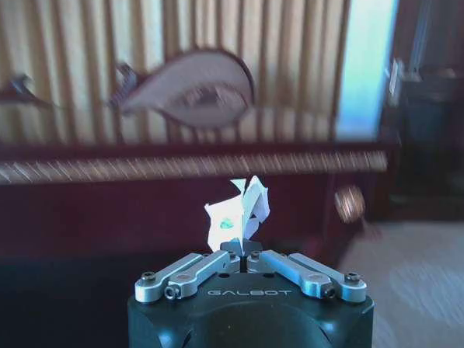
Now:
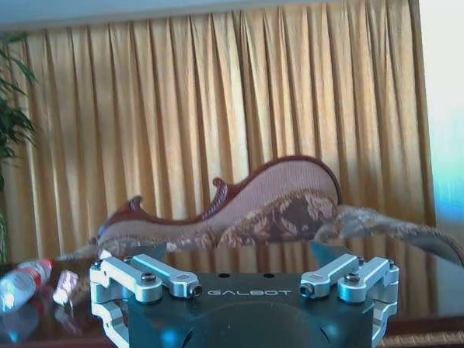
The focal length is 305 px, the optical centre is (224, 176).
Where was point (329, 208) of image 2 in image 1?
[240, 105]
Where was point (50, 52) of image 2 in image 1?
out of view
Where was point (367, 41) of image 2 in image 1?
out of view
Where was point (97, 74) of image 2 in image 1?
out of view
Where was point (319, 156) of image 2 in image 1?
[241, 55]
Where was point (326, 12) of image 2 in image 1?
out of view
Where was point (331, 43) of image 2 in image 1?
out of view
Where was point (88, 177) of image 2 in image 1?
out of view
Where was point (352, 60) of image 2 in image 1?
out of view
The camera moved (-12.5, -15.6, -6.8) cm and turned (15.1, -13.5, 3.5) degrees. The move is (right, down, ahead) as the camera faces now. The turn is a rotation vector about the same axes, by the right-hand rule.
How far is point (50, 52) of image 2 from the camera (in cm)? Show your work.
Same point in image 1: out of view, so can't triangulate
Estimated depth ≈ 257.2 cm
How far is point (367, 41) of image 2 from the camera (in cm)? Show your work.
Same point in image 1: out of view, so can't triangulate
Estimated depth ≈ 256.9 cm
